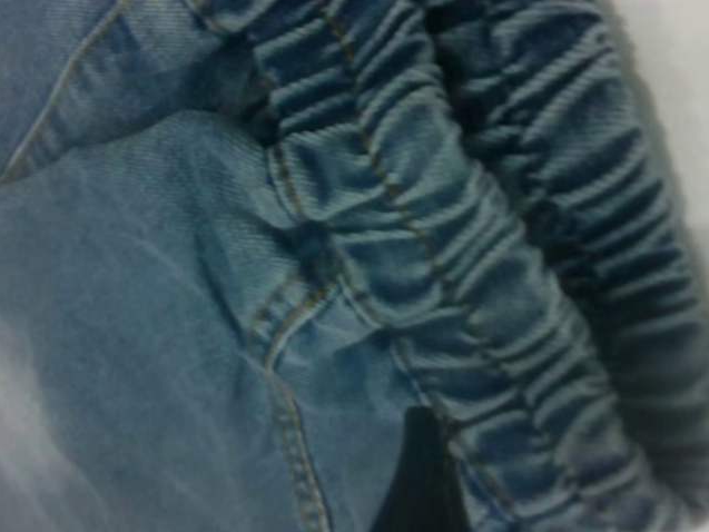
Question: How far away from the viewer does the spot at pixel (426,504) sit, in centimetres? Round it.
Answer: approximately 9 centimetres

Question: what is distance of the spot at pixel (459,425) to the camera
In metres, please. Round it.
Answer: approximately 0.15 metres

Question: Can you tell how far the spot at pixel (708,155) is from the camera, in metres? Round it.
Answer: approximately 0.12 metres

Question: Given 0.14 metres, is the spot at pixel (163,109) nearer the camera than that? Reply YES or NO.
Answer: NO

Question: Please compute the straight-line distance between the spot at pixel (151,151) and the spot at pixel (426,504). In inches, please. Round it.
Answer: approximately 5 inches

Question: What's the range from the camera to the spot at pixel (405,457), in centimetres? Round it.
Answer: approximately 10 centimetres

